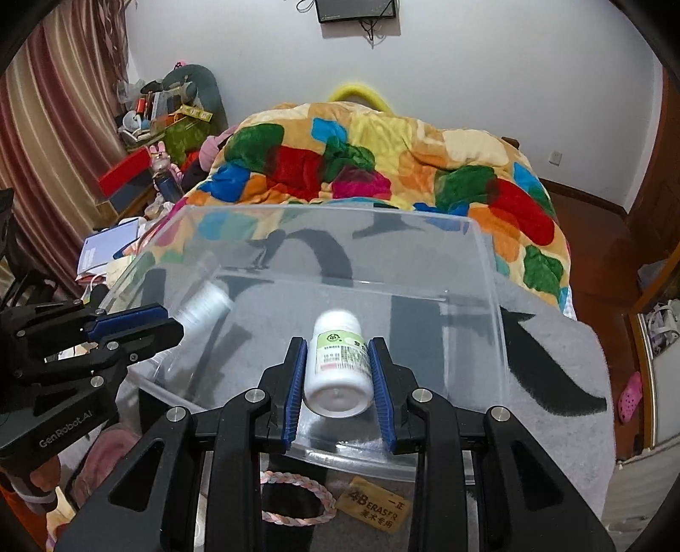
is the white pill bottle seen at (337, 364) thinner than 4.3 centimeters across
Yep.
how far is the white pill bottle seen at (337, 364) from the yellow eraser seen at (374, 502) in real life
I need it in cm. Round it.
9 centimeters.
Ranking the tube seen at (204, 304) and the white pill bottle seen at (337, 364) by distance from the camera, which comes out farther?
The tube.
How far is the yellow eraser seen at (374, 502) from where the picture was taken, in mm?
106 millimeters.
